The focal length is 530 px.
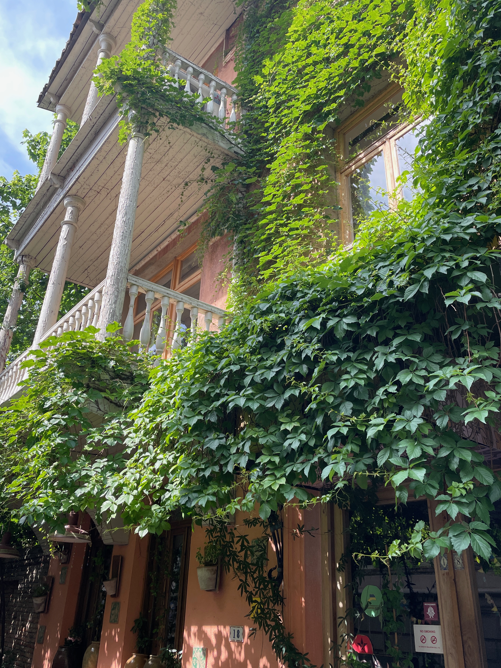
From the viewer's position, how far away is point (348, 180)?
644 centimetres

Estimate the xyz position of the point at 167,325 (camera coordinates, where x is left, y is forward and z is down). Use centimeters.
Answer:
(94, 602, -10)

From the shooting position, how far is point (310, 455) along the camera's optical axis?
11.2 ft

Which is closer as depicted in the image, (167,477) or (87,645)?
(167,477)

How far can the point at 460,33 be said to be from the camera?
12.3 feet

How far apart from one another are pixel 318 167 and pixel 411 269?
11.1 feet

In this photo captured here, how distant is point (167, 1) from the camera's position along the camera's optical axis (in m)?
7.27

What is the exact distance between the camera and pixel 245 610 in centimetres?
501

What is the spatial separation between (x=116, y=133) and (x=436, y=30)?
4.67 meters

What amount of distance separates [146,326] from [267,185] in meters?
2.46

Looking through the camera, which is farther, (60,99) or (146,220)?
(60,99)

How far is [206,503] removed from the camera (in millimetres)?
3747

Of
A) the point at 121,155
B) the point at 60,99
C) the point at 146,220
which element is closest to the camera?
the point at 121,155

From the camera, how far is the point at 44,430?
15.9 feet

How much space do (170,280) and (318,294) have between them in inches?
252

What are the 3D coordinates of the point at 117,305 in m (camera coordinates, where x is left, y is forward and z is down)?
(1.43, 5.72, -0.31)

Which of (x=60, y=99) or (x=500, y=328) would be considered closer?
(x=500, y=328)

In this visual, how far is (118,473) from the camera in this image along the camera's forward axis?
4.48 meters

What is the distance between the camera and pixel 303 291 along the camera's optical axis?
392 cm

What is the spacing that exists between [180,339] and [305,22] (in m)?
4.43

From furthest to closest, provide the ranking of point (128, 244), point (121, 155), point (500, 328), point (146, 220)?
1. point (146, 220)
2. point (121, 155)
3. point (128, 244)
4. point (500, 328)

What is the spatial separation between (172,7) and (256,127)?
2.07m

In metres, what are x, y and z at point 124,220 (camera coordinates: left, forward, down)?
(1.49, 6.24, -1.34)
